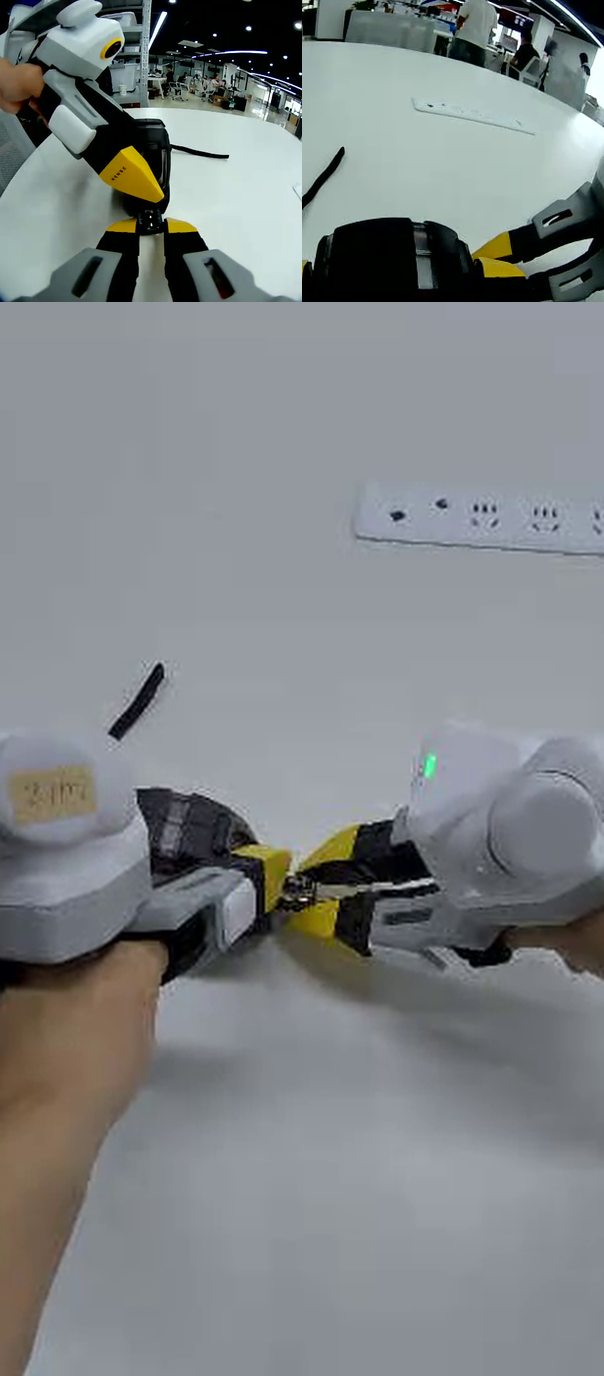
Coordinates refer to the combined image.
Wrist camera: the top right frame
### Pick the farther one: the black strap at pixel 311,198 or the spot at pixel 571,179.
the spot at pixel 571,179

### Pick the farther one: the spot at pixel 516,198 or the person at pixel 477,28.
the person at pixel 477,28

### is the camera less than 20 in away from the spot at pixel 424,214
yes

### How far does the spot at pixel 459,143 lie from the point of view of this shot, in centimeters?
31.8 cm

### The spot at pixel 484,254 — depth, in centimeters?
14.8 cm

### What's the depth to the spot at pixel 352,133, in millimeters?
251 mm

